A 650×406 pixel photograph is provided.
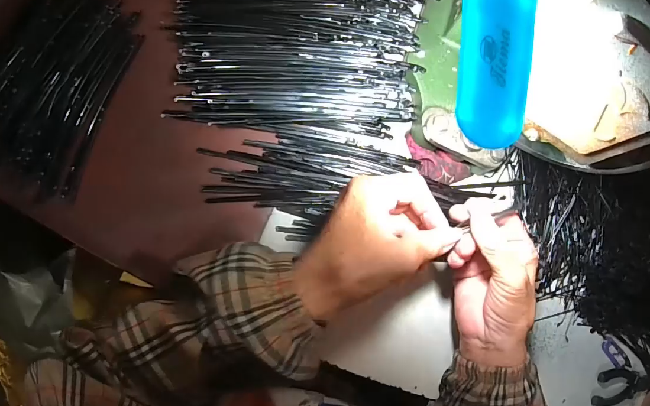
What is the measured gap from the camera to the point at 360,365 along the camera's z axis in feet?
0.983

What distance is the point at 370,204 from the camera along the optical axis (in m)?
0.235

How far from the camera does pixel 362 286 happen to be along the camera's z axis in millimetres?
210

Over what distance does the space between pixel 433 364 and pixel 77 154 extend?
40.3 centimetres

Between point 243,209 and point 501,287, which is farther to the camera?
point 243,209

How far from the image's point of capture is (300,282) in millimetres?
213

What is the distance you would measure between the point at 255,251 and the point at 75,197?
0.209m

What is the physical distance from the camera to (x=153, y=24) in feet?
1.064

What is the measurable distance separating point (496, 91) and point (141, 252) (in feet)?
0.979

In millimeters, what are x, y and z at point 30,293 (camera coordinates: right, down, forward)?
(-430, 121, 388)

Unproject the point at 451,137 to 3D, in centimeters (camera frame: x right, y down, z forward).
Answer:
(11.3, -6.0, 30.7)

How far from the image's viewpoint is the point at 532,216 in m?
0.334

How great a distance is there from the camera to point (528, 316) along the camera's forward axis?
0.235m

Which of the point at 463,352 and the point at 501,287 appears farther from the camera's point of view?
the point at 463,352

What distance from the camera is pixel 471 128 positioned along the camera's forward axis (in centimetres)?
13.1

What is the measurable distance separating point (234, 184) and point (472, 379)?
10.40 inches

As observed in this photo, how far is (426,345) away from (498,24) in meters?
0.284

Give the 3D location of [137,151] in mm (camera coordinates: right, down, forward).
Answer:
(-174, -52, 306)

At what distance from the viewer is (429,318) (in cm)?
31.4

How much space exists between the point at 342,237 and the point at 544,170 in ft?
0.848
